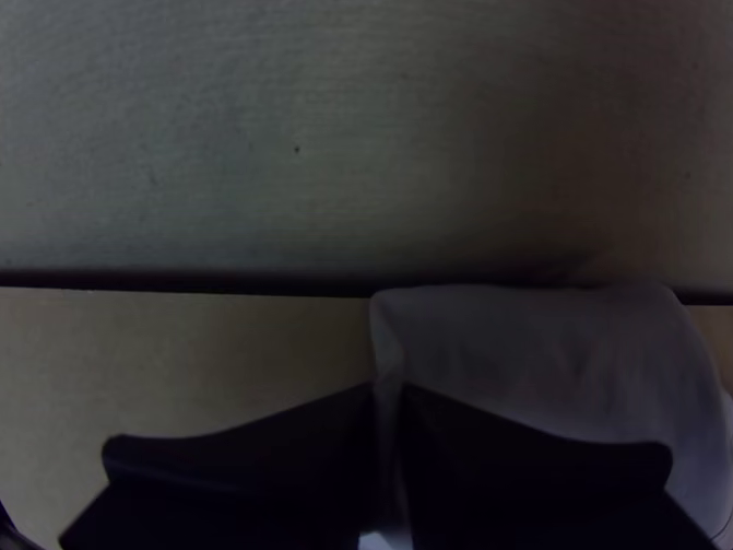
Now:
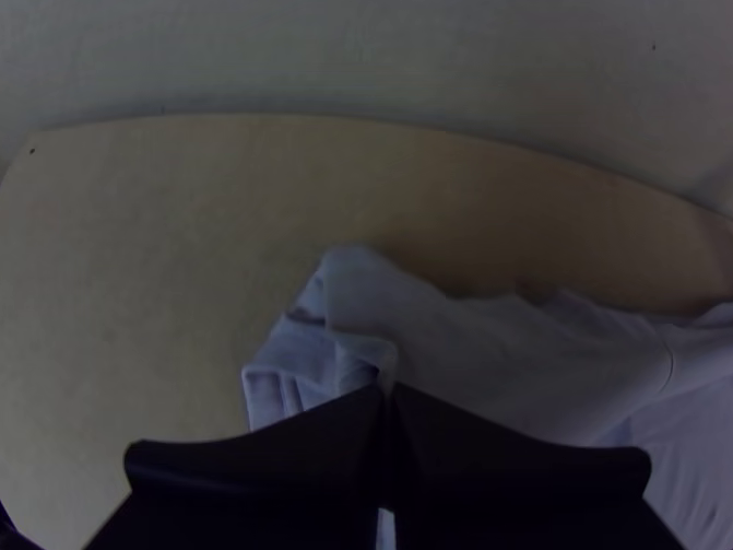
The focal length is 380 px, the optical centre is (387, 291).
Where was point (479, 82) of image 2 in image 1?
[591, 182]
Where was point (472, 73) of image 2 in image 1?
[581, 164]
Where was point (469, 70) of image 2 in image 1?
[575, 157]
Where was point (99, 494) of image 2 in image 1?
out of view
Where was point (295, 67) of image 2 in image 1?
[135, 183]
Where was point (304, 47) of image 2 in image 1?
[131, 138]
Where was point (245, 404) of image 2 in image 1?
out of view
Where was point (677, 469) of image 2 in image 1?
out of view
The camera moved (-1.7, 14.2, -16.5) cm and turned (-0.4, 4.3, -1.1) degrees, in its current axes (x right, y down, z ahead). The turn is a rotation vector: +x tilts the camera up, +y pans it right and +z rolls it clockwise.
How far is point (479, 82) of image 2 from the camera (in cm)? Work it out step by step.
Match in image 1: (591, 182)
Lens distortion: too large to triangulate
Depth ≈ 28.2 cm
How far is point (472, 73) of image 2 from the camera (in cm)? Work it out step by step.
Match in image 1: (581, 164)
Lens distortion: too large to triangulate
Depth ≈ 27.3 cm
